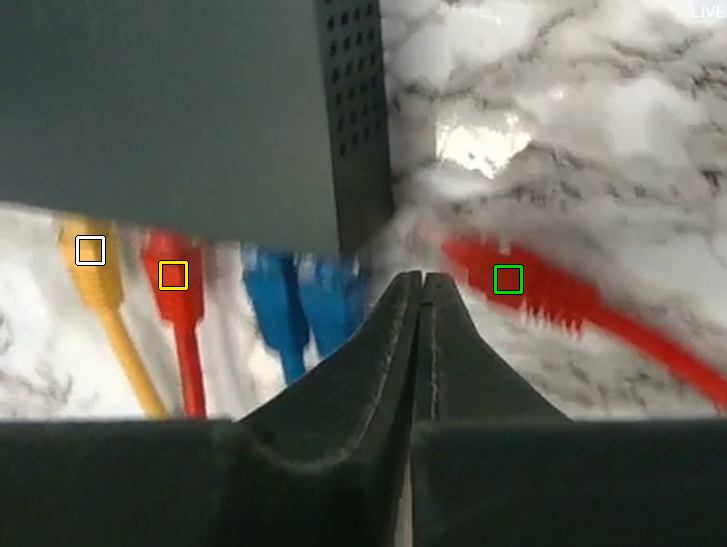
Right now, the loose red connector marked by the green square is 23 millimetres from the gripper tips.
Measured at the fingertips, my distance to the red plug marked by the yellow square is 77 millimetres.
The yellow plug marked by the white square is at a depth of 200 millimetres.
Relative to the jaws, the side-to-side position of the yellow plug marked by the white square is 89 millimetres to the left.
